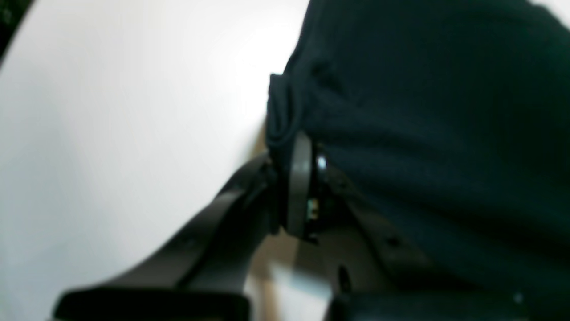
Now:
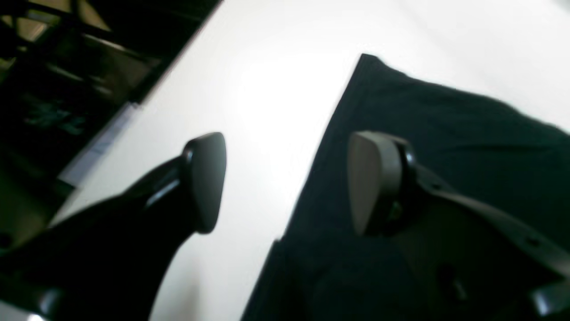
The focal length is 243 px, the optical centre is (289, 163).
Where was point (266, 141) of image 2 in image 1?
[214, 94]
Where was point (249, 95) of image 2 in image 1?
[183, 20]
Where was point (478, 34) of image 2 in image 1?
out of view
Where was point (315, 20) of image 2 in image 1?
out of view
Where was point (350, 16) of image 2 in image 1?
out of view
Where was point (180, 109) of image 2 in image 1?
[75, 41]
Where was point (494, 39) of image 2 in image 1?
out of view
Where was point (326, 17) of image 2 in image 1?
out of view
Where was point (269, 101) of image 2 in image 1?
[215, 32]
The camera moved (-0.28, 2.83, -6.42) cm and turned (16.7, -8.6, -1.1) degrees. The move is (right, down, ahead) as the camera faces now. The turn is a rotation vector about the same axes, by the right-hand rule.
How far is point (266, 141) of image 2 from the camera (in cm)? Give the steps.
Match in image 1: (214, 94)
Lens distortion: small
Without the rotation = (214, 94) rotated by (-16.7, 8.6, 1.1) degrees = (255, 167)
Disparity in y = 167 − 141 = 26 px
Pixels from centre = 167 − 163 = 4 px
Depth = (focal length × move down − pixels from centre × move ahead) / disparity = (243 × 2.83 − 4 × (-6.42)) / 26 = (687.69 − (-25.68)) / 26 = 713.37 / 26 = 27.4 cm
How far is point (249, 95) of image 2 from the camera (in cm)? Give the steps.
Match in image 1: (183, 20)
Lens distortion: small
Without the rotation = (183, 20) rotated by (-16.7, 8.6, 1.1) degrees = (235, 106)
Disparity in x = 235 − 249 = -14 px
Pixels from centre = 235 − 289 = -54 px
Depth = (focal length × move right − pixels from centre × move ahead) / disparity = (243 × (-0.28) − (-54) × (-6.42)) / (-14) = (-68.04 − 346.68) / (-14) = -414.72 / (-14) = 29.6 cm
